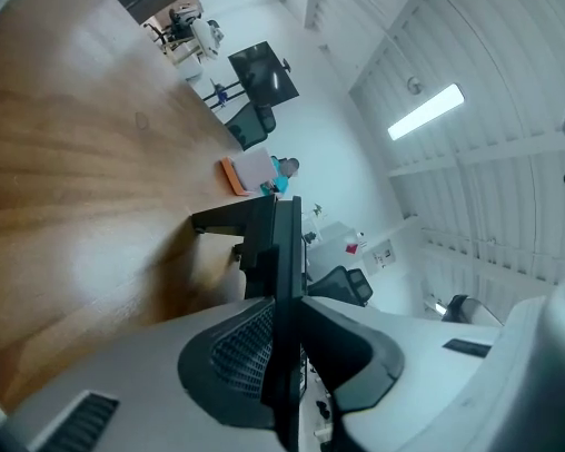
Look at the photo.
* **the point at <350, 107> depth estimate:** 2.69 m.
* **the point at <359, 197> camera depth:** 3.03 m.
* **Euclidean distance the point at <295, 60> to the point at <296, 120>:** 1.42 m.
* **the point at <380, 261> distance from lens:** 3.11 m.
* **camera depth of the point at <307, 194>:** 3.02 m.
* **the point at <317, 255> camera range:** 2.93 m.
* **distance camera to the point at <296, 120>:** 2.74 m.
